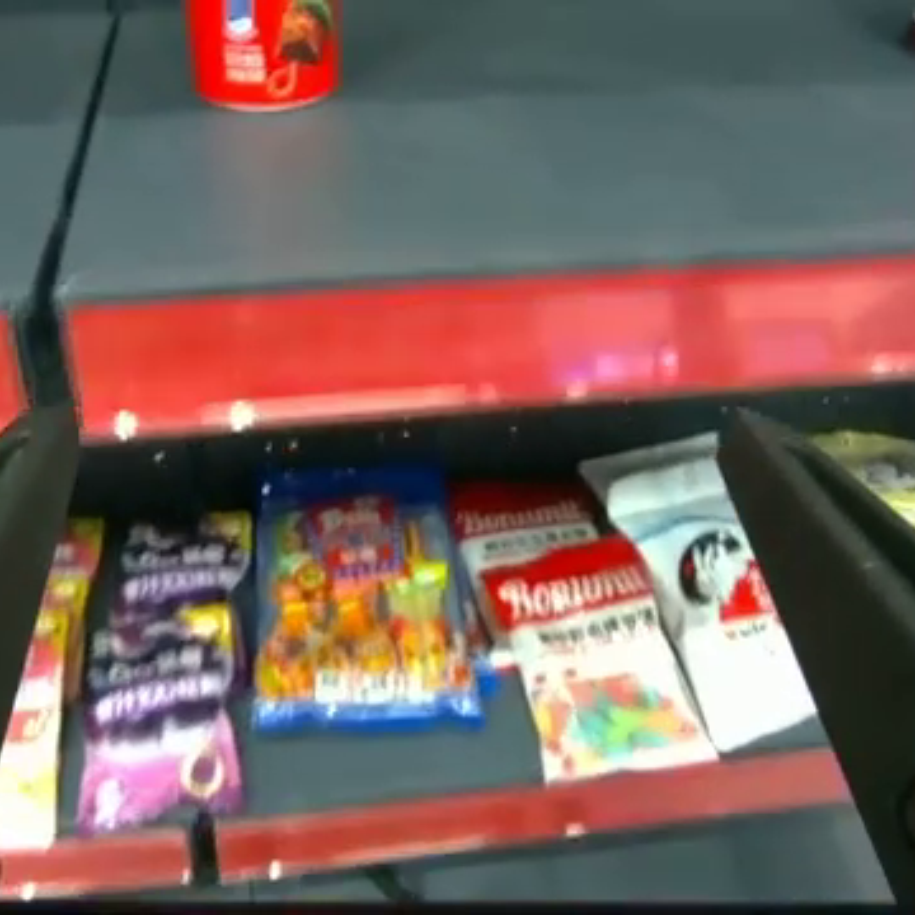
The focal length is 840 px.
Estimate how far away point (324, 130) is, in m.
0.34
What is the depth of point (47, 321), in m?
0.26
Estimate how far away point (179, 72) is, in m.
0.39
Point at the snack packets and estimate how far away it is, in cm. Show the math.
Position in the image: (344, 611)
Opposite edges: (260, 600), (468, 595)
Size in the image = sqrt((468 - 260)^2 + (600 - 595)^2) = 208 px
Physical size ≈ 15.7 cm
Depth = focal length * physical size / size in the image = 840 * 15.7 / 208 = 63.4 cm
